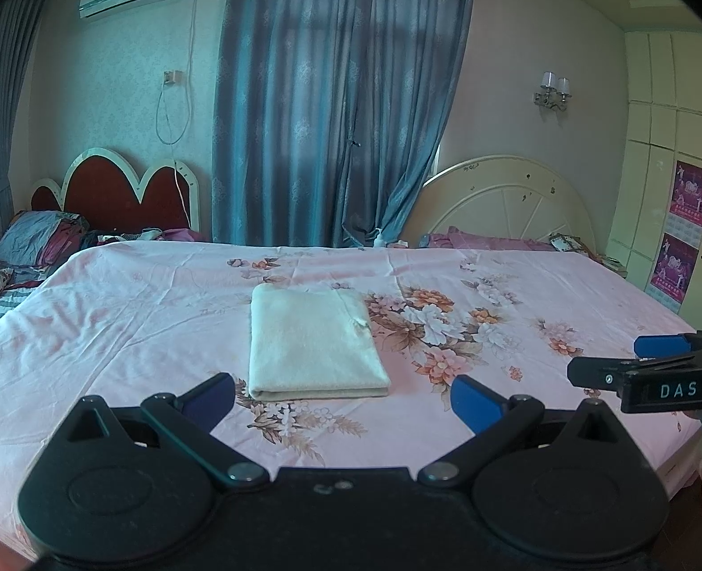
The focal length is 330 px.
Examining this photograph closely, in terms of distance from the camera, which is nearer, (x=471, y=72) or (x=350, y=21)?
(x=350, y=21)

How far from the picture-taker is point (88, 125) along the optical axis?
1.461 metres

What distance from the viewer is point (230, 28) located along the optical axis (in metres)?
1.348

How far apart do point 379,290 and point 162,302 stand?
0.450m

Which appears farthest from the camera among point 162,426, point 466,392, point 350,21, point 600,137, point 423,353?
point 600,137

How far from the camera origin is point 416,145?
6.023 ft

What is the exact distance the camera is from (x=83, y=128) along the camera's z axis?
1.459 metres

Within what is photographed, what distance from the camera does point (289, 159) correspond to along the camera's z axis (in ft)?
5.809

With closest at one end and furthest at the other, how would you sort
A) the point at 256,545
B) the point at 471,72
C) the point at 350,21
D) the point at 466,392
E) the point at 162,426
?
the point at 256,545 → the point at 162,426 → the point at 466,392 → the point at 350,21 → the point at 471,72

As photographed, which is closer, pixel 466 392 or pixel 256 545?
pixel 256 545

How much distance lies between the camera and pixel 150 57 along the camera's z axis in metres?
1.391

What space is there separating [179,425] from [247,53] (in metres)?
1.965

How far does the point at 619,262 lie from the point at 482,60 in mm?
2110

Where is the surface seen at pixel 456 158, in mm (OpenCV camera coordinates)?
(670, -810, 1925)

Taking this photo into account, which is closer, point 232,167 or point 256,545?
point 256,545

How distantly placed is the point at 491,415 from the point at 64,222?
2163 millimetres

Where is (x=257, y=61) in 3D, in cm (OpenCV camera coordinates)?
(-50.7, -124.1, 147.7)

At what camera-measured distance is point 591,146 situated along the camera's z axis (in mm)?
1987

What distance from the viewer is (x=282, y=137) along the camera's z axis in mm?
1712

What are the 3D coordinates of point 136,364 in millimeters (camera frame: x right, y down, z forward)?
(-314, 113, 403)

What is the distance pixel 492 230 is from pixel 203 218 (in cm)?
188.7

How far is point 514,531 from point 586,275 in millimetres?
1157

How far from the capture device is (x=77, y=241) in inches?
54.69
